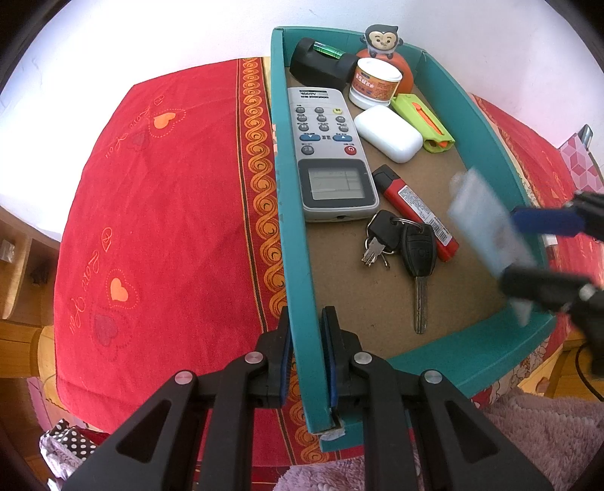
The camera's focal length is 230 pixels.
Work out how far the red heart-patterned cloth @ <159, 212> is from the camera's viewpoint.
141 millimetres from the camera.
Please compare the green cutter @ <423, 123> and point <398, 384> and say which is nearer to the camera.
Point <398, 384>, I think.
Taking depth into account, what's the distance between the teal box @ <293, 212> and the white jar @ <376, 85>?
Close to 152 millimetres.
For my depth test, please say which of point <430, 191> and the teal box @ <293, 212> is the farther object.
That would be point <430, 191>.
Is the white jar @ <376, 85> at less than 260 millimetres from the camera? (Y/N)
Y
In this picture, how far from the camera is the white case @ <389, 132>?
The camera is 154 millimetres from the white case @ <389, 132>.
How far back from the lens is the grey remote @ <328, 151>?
Estimated at 146 millimetres.
